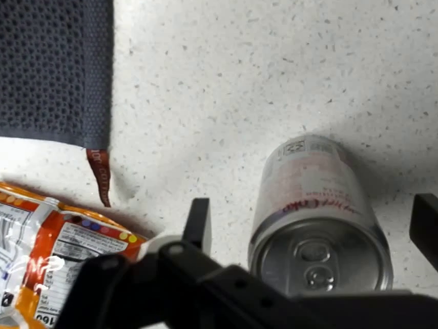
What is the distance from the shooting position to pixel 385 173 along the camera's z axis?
21.9 cm

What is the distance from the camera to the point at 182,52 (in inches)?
8.53

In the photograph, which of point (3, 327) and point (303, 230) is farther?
point (3, 327)

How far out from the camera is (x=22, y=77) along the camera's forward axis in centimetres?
23.5

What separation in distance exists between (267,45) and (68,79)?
120 mm

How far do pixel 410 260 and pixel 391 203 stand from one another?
4.3 centimetres

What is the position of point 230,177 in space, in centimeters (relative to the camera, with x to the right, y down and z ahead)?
(0.7, 0.8, 23.8)

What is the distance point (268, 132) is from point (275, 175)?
0.161 feet

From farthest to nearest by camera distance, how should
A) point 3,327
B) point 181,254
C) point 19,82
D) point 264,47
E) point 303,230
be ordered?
point 3,327 > point 19,82 > point 264,47 > point 303,230 > point 181,254

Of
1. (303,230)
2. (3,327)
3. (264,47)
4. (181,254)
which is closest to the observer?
(181,254)

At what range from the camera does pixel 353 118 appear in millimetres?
212

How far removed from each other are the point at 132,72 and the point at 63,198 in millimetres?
103

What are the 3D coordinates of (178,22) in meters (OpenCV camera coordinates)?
(-0.022, -0.078, 0.211)

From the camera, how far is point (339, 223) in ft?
0.427

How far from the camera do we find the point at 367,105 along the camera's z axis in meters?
0.208

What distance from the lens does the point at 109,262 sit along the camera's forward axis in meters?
0.109

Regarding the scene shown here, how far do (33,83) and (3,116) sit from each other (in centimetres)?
2.9

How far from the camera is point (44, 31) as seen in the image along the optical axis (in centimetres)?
22.5

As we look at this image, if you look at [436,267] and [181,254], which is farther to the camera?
[436,267]

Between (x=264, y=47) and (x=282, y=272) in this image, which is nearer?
(x=282, y=272)

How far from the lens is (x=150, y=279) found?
0.113m

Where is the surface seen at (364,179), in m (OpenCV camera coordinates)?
(0.088, 0.009, 0.222)

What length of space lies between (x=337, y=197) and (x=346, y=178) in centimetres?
2.6
